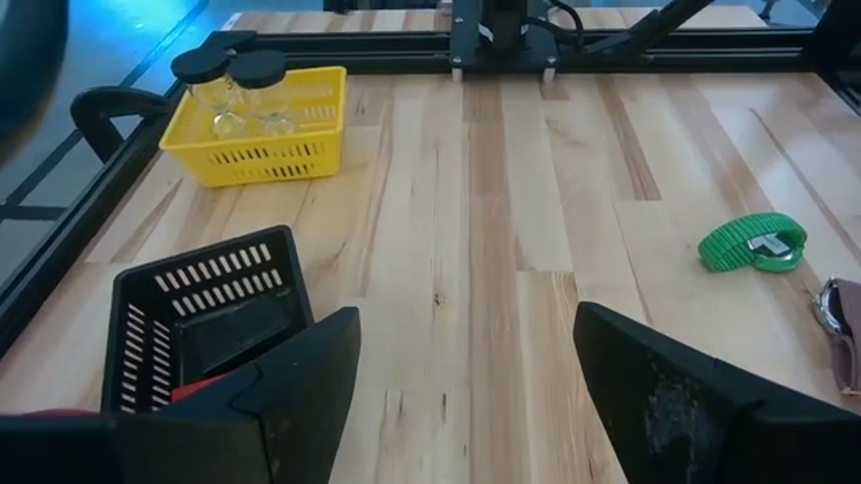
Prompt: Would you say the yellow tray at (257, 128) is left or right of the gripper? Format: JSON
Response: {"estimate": "left"}

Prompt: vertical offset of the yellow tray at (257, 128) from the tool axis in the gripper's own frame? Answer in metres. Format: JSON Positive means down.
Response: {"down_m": -0.021}

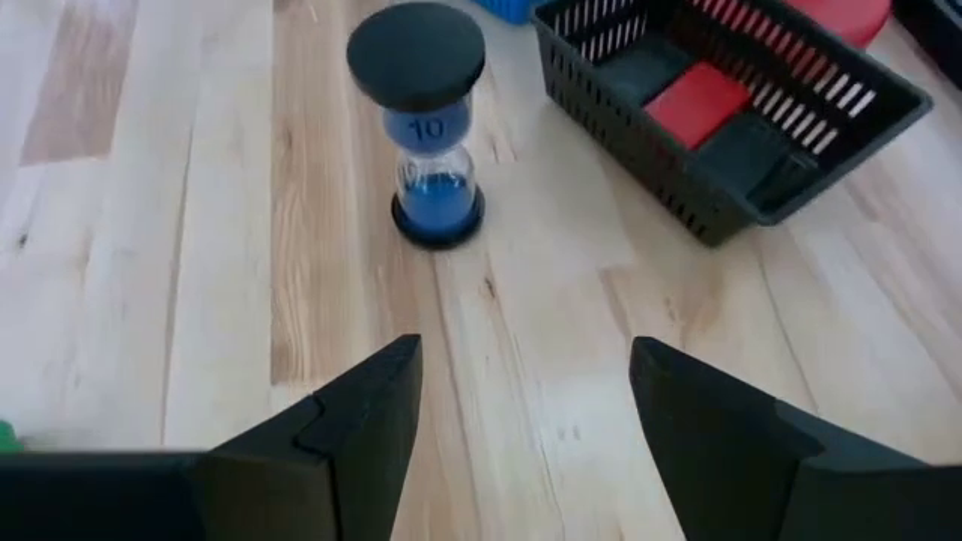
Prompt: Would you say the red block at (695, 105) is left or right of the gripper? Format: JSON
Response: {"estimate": "right"}

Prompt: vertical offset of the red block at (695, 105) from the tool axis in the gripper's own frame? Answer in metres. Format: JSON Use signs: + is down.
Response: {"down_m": -0.048}

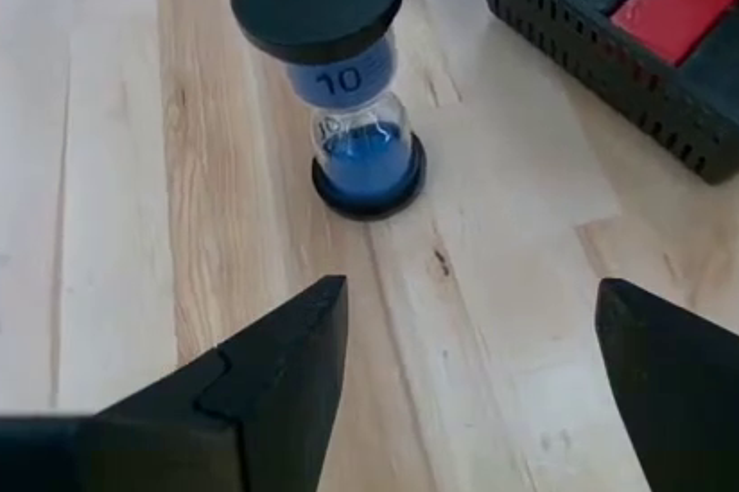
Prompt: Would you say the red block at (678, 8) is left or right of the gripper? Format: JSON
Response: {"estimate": "right"}

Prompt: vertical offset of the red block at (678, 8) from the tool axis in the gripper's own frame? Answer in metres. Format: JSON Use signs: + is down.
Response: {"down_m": -0.046}

